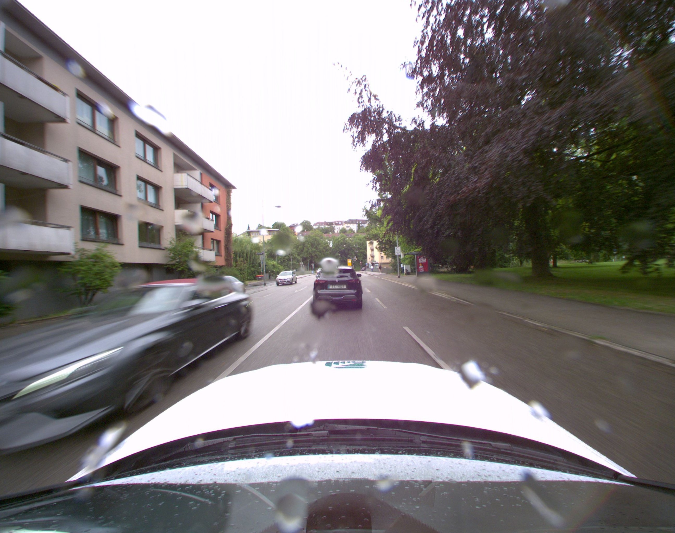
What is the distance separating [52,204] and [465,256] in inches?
957

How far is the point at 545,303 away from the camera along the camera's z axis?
8.40 metres

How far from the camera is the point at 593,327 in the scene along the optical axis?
5489mm

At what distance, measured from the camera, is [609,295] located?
843 centimetres

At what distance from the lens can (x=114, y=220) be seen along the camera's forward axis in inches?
565

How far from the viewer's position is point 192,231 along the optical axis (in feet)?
74.1

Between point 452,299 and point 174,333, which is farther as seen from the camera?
point 452,299

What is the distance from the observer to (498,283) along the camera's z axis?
14072mm

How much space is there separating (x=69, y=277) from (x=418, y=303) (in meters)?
14.8

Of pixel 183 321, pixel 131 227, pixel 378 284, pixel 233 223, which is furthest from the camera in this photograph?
pixel 233 223

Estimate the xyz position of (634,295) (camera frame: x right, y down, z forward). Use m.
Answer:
(9.28, 0.95, 8.02)

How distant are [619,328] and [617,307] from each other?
2663 mm

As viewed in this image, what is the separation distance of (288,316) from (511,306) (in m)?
7.27

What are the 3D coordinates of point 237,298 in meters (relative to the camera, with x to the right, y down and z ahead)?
(-2.24, 0.71, 5.41)

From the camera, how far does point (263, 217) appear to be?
28.4 metres

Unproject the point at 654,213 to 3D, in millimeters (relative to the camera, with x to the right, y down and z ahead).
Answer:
(8475, -1376, 6845)

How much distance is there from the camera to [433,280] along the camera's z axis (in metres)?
20.2

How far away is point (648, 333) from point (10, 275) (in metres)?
19.3

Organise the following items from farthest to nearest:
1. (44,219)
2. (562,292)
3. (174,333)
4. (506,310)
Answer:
(44,219), (562,292), (506,310), (174,333)

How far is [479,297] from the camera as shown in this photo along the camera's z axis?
10.3 metres

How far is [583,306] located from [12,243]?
1867cm

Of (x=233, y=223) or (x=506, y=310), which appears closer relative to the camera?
(x=506, y=310)

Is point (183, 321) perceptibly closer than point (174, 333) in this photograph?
No
